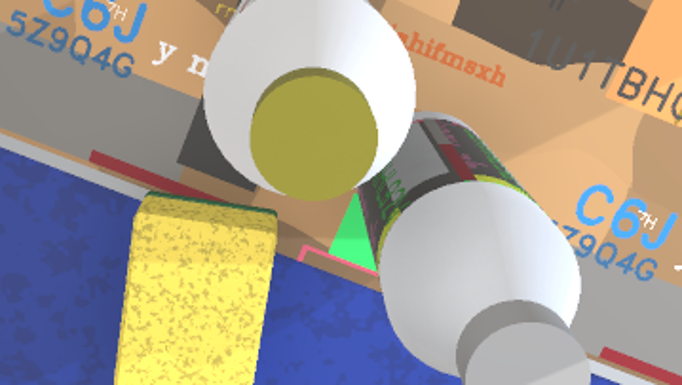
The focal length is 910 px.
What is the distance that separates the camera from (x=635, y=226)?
1.340 feet

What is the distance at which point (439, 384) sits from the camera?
0.429 m

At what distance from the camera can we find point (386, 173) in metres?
0.332

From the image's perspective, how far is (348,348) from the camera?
0.422m

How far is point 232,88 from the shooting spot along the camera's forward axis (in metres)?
0.242

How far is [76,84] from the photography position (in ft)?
1.234

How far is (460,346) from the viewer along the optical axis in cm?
23.5
